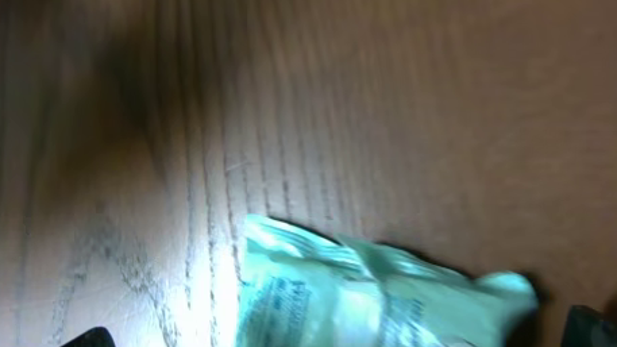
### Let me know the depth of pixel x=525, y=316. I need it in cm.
11.8

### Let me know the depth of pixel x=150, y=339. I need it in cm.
15.6

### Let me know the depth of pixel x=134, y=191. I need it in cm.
16.8

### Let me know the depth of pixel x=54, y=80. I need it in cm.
19.0

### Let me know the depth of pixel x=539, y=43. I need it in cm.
12.8

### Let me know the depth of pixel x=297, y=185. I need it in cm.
14.7

